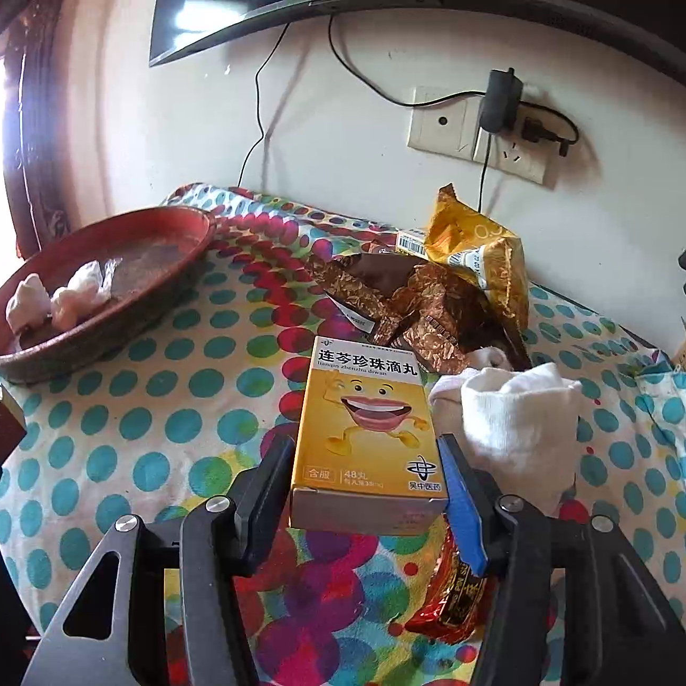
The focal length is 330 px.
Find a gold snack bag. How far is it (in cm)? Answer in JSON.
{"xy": [463, 239], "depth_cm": 23.2}
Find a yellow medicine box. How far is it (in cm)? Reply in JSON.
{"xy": [366, 473], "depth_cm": 9.7}
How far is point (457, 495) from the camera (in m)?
0.088
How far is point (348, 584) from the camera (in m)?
0.115
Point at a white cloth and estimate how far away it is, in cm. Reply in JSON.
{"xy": [513, 422], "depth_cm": 10.6}
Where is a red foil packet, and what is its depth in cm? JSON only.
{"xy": [454, 606], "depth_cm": 8.9}
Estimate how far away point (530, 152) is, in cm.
26.6
